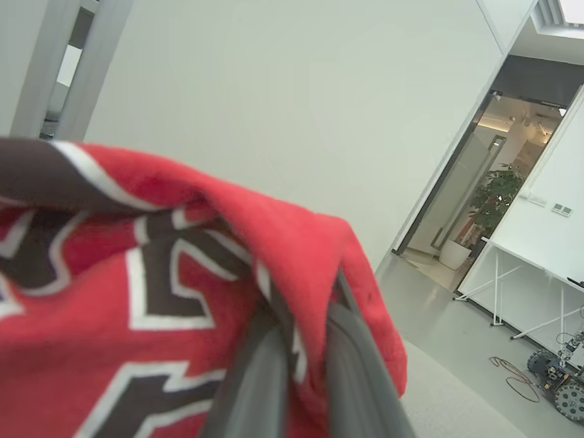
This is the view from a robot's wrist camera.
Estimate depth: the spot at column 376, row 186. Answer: I'd estimate 97.2 centimetres.
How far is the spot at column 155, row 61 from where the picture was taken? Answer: Looks like 51.8 centimetres.
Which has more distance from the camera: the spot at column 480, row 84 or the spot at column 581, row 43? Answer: The spot at column 581, row 43 is the farther one.
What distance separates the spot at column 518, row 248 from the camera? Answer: I'd estimate 340.4 centimetres.
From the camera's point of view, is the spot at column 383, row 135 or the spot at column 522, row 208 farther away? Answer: The spot at column 522, row 208 is further away.
